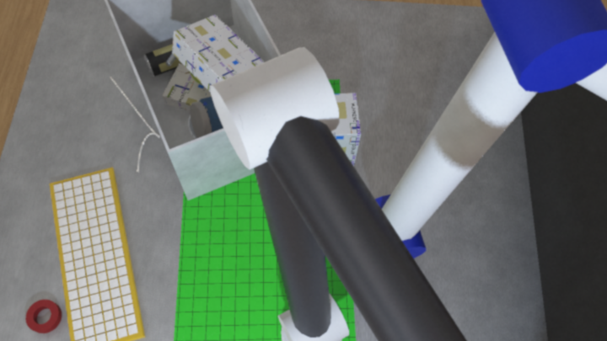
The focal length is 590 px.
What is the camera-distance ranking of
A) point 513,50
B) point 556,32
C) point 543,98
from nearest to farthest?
point 556,32 < point 513,50 < point 543,98

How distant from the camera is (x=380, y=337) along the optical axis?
496 millimetres

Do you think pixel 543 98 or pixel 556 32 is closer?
pixel 556 32

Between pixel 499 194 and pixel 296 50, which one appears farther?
pixel 499 194

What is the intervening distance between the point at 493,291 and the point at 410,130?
37.7cm

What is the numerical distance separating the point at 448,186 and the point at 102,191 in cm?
72.5

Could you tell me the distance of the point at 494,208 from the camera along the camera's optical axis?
1.217 m

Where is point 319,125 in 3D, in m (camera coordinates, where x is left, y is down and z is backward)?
(-0.014, -0.040, -0.523)

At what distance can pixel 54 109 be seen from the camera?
1295mm

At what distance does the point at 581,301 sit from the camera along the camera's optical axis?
0.984 meters

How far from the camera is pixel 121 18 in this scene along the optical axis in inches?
48.05

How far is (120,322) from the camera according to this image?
1.090m

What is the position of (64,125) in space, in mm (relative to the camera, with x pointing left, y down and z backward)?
(520, -99, -1280)

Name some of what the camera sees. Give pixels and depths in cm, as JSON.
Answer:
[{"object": "keyboard", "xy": [95, 263], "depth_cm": 113.8}, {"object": "box", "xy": [212, 50], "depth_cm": 111.2}]

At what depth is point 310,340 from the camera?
0.963m

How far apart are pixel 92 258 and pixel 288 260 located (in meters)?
0.559

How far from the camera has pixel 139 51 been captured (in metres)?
1.331

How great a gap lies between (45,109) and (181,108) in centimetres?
29.9
